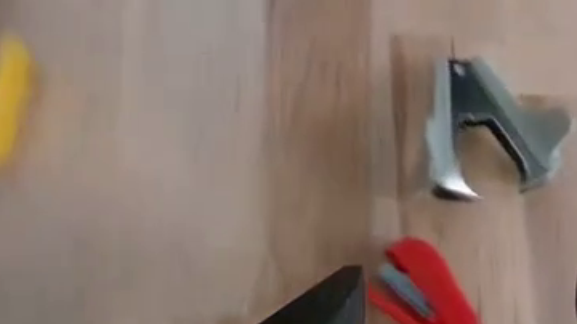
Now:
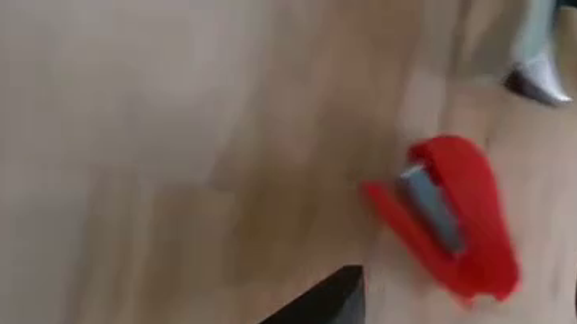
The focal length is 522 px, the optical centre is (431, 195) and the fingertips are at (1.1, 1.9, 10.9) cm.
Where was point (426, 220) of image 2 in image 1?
[403, 299]
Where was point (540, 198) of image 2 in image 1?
[488, 266]
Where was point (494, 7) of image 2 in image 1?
[418, 141]
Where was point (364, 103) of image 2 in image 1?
[346, 228]
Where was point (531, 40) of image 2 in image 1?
[442, 158]
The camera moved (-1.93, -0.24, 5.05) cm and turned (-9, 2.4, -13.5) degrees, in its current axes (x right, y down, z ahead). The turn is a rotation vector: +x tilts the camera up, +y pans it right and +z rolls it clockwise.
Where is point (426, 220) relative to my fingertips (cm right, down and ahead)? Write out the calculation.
In image 1: (403, 299)
Lens distortion: small
Corrected for the turn = (403, 299) rotated by (9, -2.4, 13.5) degrees = (368, 205)
Shift in x = 368 - 426 = -58 px
Pixels from centre = 368 - 431 = -63 px
Depth = (focal length × move right - pixels from centre × move ahead) / shift = (522 × (-1.93) - (-63) × 5.05) / (-58) = (-1007.46 - (-318.15)) / (-58) = -689.31 / (-58) = 11.9 cm
Right of the camera = (x - centre x) × depth / focal length = (426 - 431) × 11.9 / 522 = -0.1 cm
Down from the camera = (y - centre y) × depth / focal length = (220 - 195) × 11.9 / 522 = 0.6 cm
Offset = (right, down, depth) - fingertips = (-0.1, 0.6, 11.9) - (1.1, 1.9, 10.9) = (-1.2, -1.3, 1.0) cm
Between the fingers? maybe
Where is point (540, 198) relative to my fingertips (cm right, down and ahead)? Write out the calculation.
In image 1: (488, 266)
Lens distortion: small
Corrected for the turn = (488, 266) rotated by (9, -2.4, 13.5) degrees = (457, 193)
Shift in x = 457 - 540 = -83 px
Pixels from centre = 457 - 431 = 26 px
Depth = (focal length × move right - pixels from centre × move ahead) / shift = (522 × (-1.93) - 26 × 5.05) / (-83) = (-1007.46 - 131.3) / (-83) = -1138.76 / (-83) = 13.7 cm
Right of the camera = (x - centre x) × depth / focal length = (540 - 431) × 13.7 / 522 = 2.9 cm
Down from the camera = (y - centre y) × depth / focal length = (198 - 195) × 13.7 / 522 = 0.1 cm
Offset = (right, down, depth) - fingertips = (2.9, 0.1, 13.7) - (1.1, 1.9, 10.9) = (1.8, -1.8, 2.8) cm
Between the fingers? no
